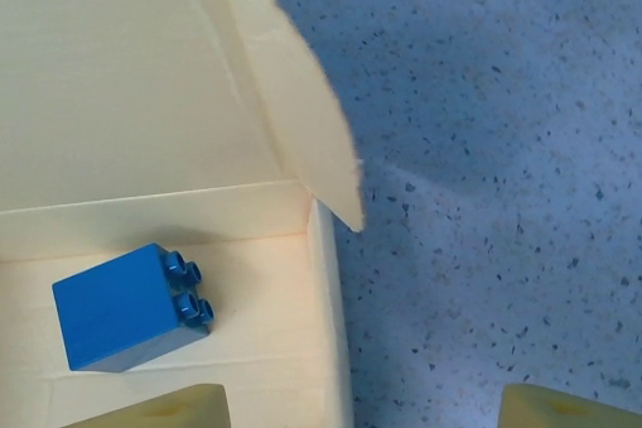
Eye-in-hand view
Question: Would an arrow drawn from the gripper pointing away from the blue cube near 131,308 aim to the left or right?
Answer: right

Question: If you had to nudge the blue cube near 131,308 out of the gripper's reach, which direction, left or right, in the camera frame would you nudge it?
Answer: left

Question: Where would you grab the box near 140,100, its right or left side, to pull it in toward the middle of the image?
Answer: right

